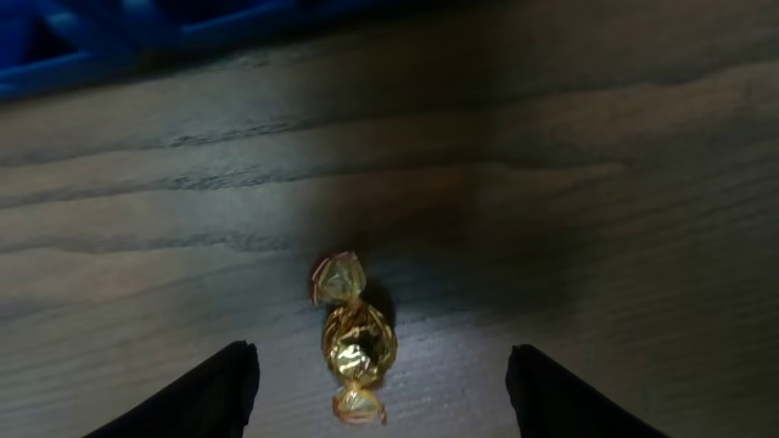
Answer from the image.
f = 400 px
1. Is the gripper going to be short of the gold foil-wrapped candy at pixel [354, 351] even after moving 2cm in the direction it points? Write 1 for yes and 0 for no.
0
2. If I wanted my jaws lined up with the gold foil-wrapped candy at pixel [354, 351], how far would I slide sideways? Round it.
1cm to the left
